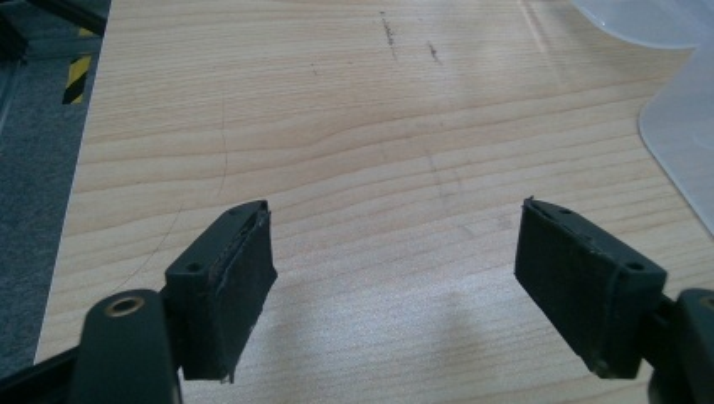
Query: Which is farther out, the point at (615, 132) or the point at (191, 287)?
Result: The point at (615, 132)
Query: I'm trying to tell which is farther from the camera, the point at (196, 292) or the point at (447, 132).
Result: The point at (447, 132)
Query: The point at (349, 39) is how far from the camera?
Result: 19.4 centimetres
Query: i need the depth for the point at (218, 320)
Result: 6.7 centimetres
Query: Checking: how far is the point at (551, 280) from my camera right now?
Result: 8.5 centimetres
